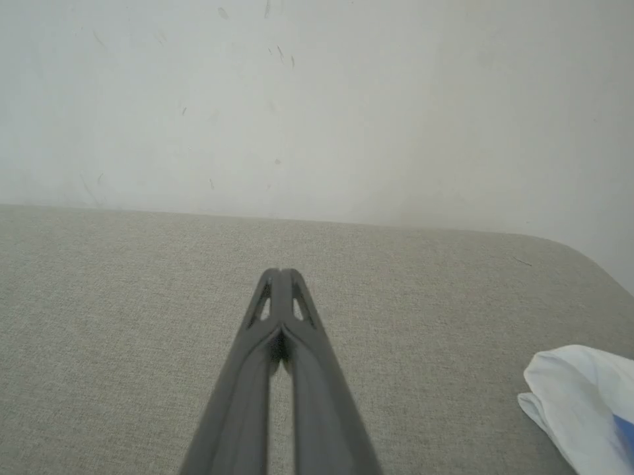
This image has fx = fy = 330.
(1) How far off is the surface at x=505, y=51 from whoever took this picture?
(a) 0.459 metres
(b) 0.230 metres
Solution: a
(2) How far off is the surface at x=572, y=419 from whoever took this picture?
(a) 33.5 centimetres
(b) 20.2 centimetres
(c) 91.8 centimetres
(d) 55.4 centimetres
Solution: b
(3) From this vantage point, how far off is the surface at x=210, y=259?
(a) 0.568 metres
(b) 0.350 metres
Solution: b
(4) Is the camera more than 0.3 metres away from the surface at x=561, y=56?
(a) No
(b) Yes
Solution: b
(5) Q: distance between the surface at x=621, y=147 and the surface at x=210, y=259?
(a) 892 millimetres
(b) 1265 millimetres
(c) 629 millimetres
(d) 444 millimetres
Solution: c
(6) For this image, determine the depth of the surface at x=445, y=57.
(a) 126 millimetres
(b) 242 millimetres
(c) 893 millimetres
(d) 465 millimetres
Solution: d
